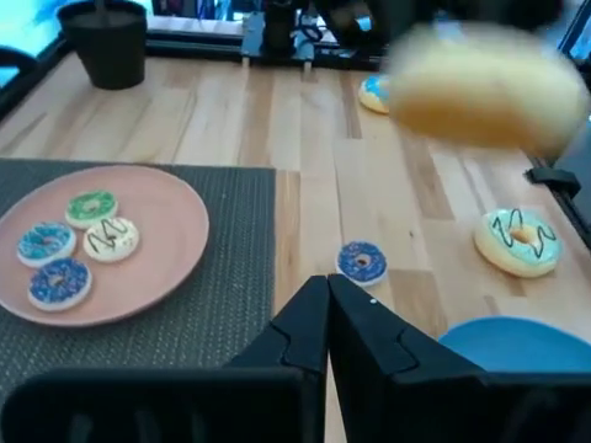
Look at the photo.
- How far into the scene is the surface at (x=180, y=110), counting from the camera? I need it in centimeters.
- 58.3 cm
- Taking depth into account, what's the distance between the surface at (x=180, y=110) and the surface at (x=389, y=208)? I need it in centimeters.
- 33.6 cm
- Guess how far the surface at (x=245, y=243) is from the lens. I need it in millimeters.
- 410 mm
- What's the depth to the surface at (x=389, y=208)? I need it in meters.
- 0.465 m
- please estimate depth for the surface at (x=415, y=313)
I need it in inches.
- 14.4 in
